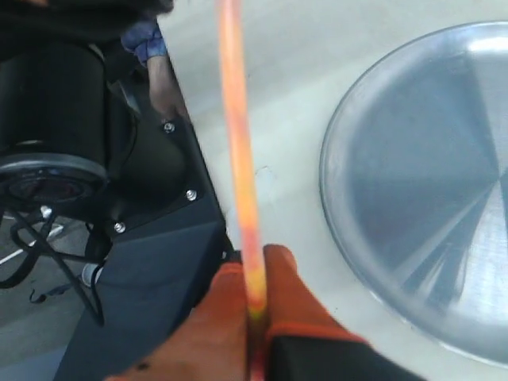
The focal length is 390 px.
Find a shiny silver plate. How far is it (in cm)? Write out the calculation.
Location: (413, 180)
Edge pixels: (413, 41), (413, 325)
Span in pixels = 325 − 41 = 284 px
Real span ≈ 22.5 cm
Depth = focal length × real span ÷ span in pixels = 390 × 22.5 ÷ 284 = 30.9 cm
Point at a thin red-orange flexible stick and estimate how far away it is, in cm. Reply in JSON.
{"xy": [256, 275], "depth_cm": 8.9}
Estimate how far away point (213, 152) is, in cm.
37.0
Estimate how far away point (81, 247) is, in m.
1.310
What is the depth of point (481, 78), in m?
0.320
